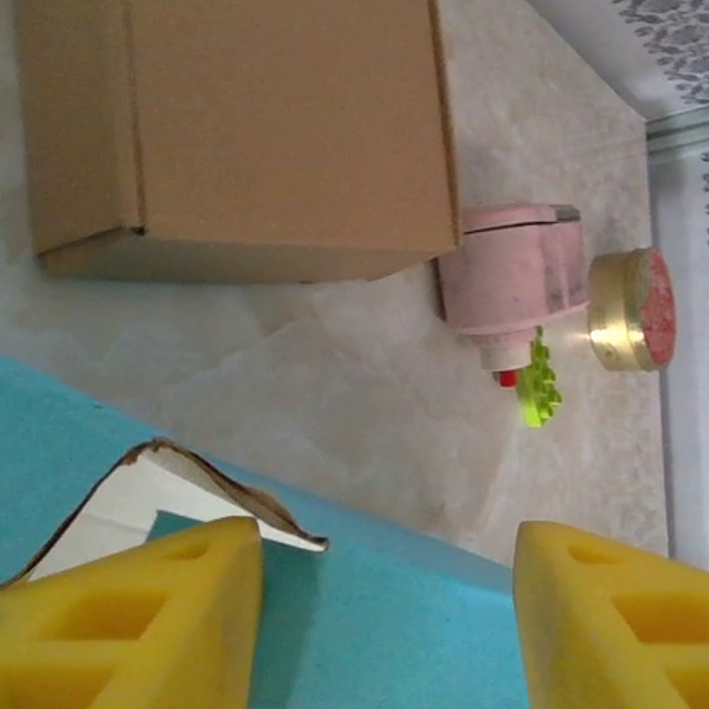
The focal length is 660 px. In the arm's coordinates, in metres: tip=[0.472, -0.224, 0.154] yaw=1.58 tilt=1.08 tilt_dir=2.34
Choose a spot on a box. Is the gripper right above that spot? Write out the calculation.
Box: at (234, 74)
Spot straight below the gripper: (315, 543)
Gap right in the picture ~ 0.031 m (as if seen from straight overhead; perspective puts the point's pixel left of the landing spot)
Gap up in the picture ~ 0.117 m
Picture right, in the arm's axes = (cos(yaw), sin(yaw)) = (cos(1.58), sin(1.58)) = (-0.009, 1.000)
Picture up, in the arm's axes = (-sin(yaw), cos(yaw)) = (-1.000, -0.009)
Move = gap right * picture right + gap up * picture up = 0.031 * (-0.009, 1.000) + 0.117 * (-1.000, -0.009) = (-0.117, 0.030) m
Target = tip + move = (0.472, -0.224) + (-0.117, 0.030) = (0.355, -0.194) m
Distance to move = sqrt((-0.117)**2 + 0.030**2) = 0.121 m
Lined up (within 0.02 m)? 0.121 >= 0.02, so no
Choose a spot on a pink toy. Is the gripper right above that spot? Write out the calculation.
Pink toy: at (514, 276)
Spot straight below the gripper: (315, 543)
Gap right in the picture ~ 0.204 m
Gap up in the picture ~ 0.095 m
Picture right, in the arm's axes = (cos(yaw), sin(yaw)) = (cos(1.58), sin(1.58)) = (-0.009, 1.000)
Picture up, in the arm's axes = (-sin(yaw), cos(yaw)) = (-1.000, -0.009)
Move = gap right * picture right + gap up * picture up = 0.204 * (-0.009, 1.000) + 0.095 * (-1.000, -0.009) = (-0.097, 0.203) m
Target = tip + move = (0.472, -0.224) + (-0.097, 0.203) = (0.375, -0.021) m
Distance to move = sqrt((-0.097)**2 + 0.203**2) = 0.225 m
Lined up (within 0.02 m)? 0.225 >= 0.02, so no
